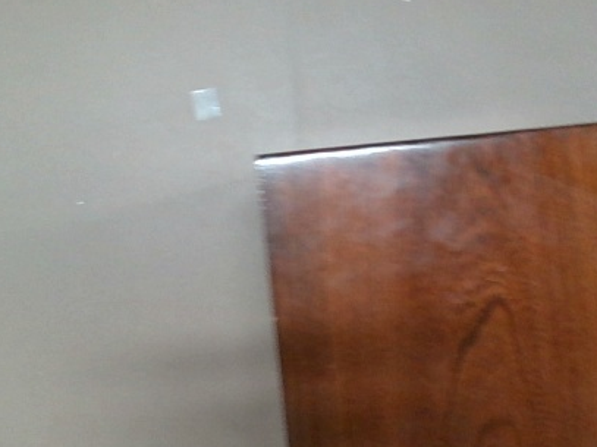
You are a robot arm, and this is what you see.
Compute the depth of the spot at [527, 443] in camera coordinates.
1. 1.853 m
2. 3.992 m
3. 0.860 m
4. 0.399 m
4.
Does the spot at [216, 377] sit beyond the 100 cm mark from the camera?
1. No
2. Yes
1.
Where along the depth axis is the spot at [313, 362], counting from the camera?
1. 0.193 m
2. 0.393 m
2.
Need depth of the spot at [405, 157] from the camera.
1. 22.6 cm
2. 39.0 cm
2.
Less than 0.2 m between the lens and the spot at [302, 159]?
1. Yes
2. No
2.
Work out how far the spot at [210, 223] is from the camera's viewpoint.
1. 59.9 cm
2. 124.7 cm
1.
